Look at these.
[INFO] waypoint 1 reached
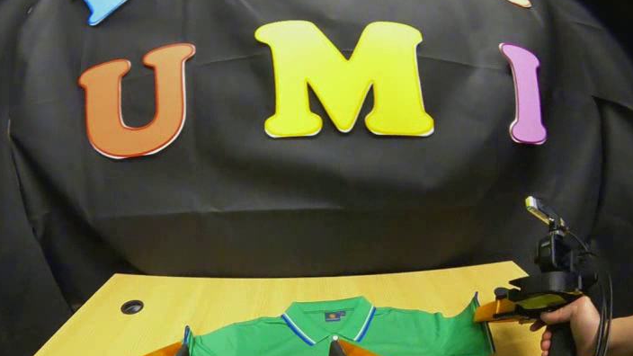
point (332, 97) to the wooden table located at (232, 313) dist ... 497mm
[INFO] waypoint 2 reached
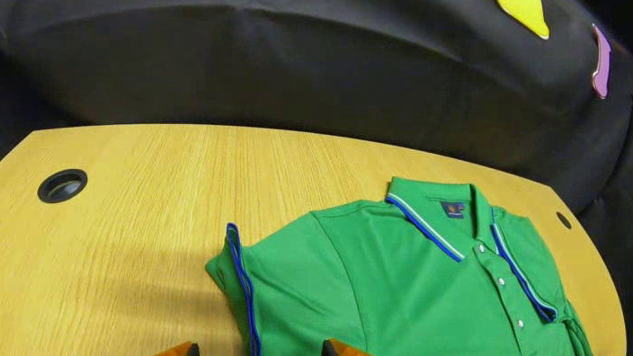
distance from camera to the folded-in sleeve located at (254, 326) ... 129mm
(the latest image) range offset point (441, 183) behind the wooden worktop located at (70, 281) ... 208mm
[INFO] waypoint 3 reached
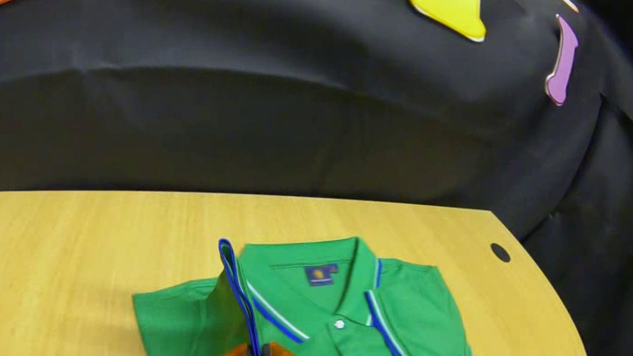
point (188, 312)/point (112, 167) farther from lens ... Point (112, 167)
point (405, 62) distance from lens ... 323mm
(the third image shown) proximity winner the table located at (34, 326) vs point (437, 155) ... The table located at (34, 326)
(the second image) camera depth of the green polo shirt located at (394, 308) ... 164mm
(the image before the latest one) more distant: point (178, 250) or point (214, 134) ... Point (214, 134)
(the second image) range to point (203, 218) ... 196mm
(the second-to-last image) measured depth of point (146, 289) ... 133mm
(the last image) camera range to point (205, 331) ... 170mm
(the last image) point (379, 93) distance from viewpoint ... 340mm
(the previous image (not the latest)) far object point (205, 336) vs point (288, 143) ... Point (288, 143)
